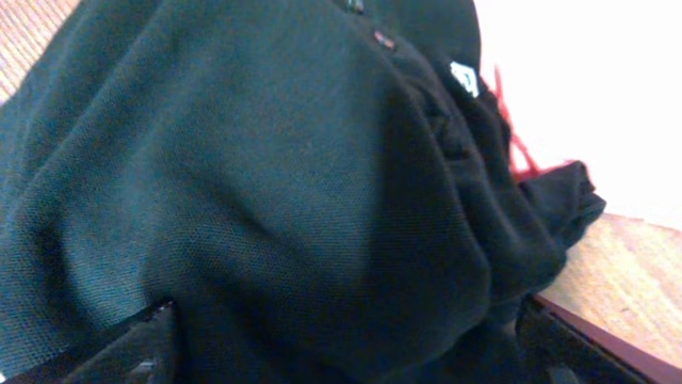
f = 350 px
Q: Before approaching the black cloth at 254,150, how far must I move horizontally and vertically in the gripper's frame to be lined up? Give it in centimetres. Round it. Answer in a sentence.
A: Move the gripper 3 cm to the left and 4 cm up.
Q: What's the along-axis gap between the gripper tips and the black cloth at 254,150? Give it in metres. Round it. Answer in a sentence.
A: The forward distance from the fingertips along the approach axis to the black cloth at 254,150 is 0.03 m.
